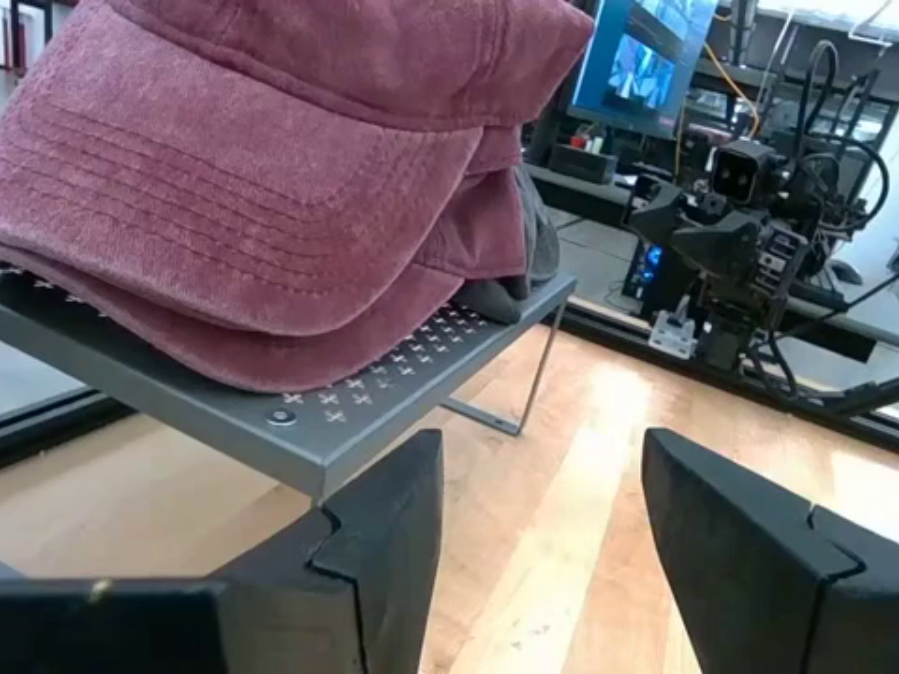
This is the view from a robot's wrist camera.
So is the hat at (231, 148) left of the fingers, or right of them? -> left
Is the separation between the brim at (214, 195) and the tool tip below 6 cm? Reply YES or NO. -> NO
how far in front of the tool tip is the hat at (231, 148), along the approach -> about 8.1 cm
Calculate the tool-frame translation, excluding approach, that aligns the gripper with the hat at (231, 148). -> left: 8.1 cm, then up: 4.9 cm
